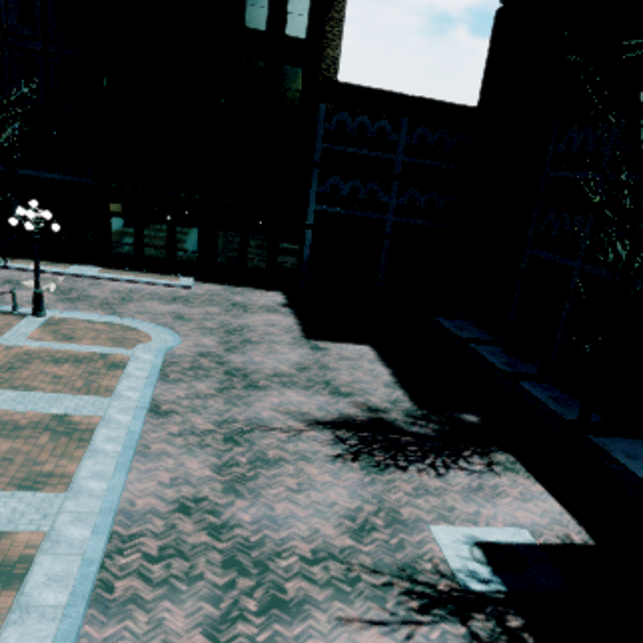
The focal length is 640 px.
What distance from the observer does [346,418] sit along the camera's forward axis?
16949mm

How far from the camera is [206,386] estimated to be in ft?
59.3

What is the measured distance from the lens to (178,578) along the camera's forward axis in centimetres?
929

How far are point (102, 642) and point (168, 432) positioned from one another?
278 inches

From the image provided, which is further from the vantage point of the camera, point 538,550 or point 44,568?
point 538,550

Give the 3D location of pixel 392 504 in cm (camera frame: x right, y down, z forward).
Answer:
(144, 372, 1242)

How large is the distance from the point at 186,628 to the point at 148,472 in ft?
15.8

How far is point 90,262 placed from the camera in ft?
111

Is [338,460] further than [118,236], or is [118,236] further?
[118,236]

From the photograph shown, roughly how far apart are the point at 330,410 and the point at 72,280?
672 inches

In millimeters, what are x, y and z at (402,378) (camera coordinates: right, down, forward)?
(2743, 2016, 21346)

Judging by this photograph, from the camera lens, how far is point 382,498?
1264 cm

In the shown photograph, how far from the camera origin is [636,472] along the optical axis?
602 inches

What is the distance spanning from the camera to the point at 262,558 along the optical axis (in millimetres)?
10043

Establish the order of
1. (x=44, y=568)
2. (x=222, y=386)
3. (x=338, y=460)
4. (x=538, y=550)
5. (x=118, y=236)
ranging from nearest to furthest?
1. (x=44, y=568)
2. (x=538, y=550)
3. (x=338, y=460)
4. (x=222, y=386)
5. (x=118, y=236)

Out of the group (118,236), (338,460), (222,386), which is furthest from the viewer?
(118,236)

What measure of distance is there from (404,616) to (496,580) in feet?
6.90

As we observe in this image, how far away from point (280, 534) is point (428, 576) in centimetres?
269

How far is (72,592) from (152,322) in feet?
53.9

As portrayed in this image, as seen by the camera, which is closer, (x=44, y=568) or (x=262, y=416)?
(x=44, y=568)

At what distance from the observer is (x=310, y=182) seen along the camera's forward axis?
109 feet

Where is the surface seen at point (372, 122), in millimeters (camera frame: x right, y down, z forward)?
(2536, -9076, 32729)

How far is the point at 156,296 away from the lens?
28.8m
